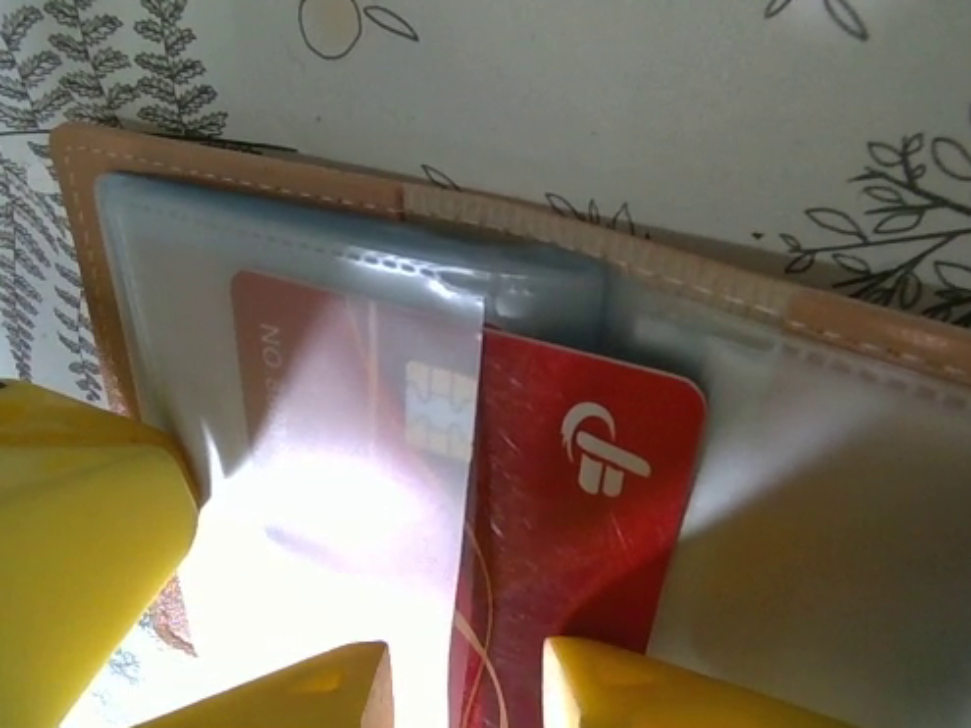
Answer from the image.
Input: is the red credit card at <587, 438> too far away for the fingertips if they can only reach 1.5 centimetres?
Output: Yes.
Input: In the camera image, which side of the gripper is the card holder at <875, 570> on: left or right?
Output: Right.
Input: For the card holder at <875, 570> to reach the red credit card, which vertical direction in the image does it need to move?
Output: Up.
